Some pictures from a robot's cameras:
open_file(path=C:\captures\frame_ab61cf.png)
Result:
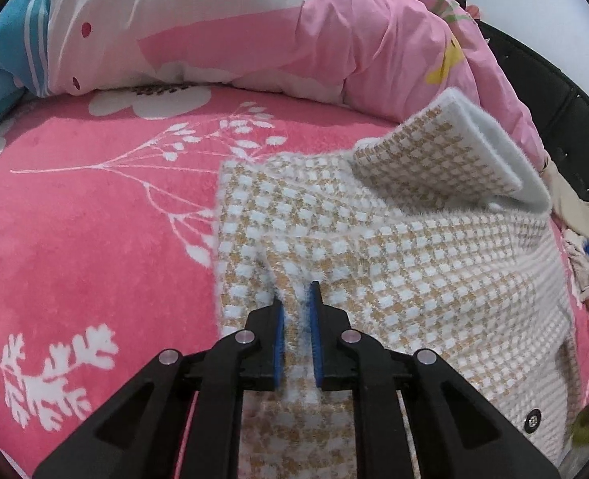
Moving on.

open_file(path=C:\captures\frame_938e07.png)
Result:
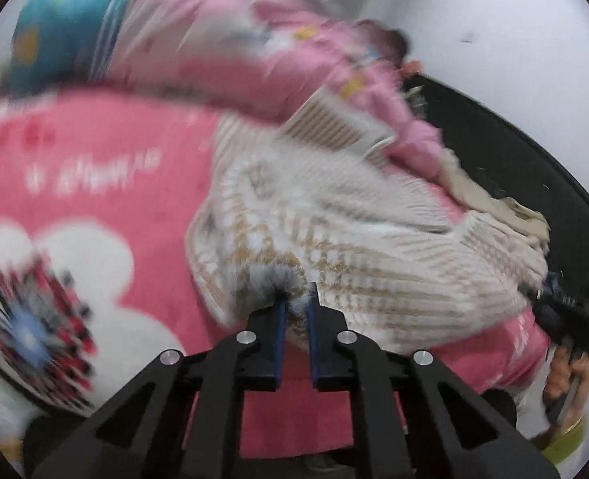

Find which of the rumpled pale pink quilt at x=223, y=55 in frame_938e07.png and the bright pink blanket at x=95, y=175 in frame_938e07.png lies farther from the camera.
the rumpled pale pink quilt
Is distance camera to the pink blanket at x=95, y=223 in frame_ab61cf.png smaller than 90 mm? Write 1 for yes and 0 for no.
0
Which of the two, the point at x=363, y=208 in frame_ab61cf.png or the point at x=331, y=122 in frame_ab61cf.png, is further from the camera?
the point at x=331, y=122 in frame_ab61cf.png
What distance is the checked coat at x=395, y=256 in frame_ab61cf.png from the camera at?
roughly 149 mm
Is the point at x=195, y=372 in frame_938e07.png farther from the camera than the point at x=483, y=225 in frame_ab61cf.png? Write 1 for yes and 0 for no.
0
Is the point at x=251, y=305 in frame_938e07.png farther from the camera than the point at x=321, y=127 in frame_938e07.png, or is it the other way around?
the point at x=321, y=127 in frame_938e07.png
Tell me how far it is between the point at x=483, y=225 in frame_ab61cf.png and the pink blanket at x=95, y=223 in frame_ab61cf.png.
roughly 323 mm
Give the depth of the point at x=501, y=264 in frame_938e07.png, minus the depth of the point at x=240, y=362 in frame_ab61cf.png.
404 mm
